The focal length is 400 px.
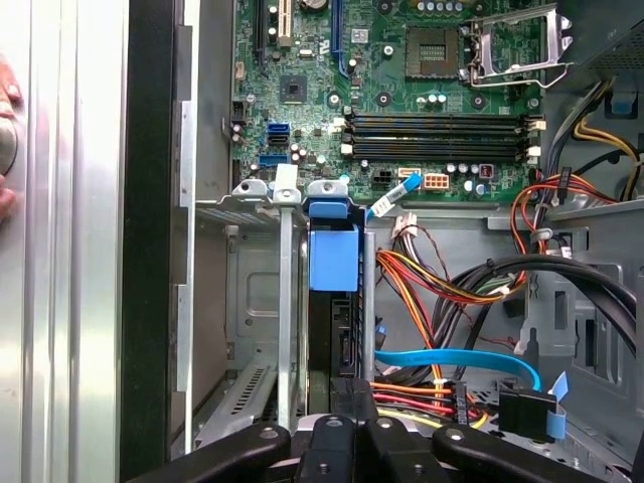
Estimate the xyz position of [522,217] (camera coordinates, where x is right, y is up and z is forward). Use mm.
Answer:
(152, 22, 300)

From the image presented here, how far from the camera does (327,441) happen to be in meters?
0.103

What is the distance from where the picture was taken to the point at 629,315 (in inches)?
8.03

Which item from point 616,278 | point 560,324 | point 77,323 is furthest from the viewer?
point 77,323

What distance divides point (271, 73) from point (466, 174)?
175 millimetres

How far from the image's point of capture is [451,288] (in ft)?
0.833

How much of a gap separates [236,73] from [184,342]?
0.232 meters

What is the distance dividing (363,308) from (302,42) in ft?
0.777

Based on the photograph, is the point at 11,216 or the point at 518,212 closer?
the point at 518,212

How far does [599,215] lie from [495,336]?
0.417ft

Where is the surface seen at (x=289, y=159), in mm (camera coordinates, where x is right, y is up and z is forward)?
(-26, 69, 315)

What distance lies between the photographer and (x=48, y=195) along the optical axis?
33.8 centimetres

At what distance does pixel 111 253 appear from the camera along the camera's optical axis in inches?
13.26

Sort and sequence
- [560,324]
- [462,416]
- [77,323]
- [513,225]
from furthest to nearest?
[77,323]
[513,225]
[560,324]
[462,416]

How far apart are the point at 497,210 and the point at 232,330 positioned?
23.8 cm

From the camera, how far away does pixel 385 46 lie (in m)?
0.317

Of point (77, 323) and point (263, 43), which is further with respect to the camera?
point (77, 323)

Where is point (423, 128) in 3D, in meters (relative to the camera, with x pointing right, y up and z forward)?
(0.079, 0.092, 0.309)

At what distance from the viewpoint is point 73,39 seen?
0.338 metres

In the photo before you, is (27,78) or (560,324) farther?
(27,78)

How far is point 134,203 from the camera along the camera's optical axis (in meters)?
0.159

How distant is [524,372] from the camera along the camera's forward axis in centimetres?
16.3

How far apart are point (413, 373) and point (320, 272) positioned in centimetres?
12.6
